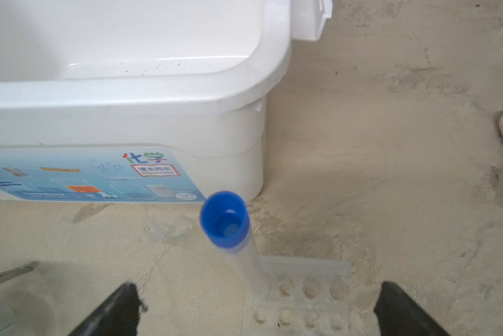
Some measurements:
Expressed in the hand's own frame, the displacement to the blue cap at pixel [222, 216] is 1 centimeter left, 2 centimeters up and 1 centimeter forward.
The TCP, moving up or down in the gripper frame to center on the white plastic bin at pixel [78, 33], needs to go 5 centimeters up.
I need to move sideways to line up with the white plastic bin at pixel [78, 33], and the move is 21 centimeters left.
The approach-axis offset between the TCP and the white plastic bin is 30 centimeters.
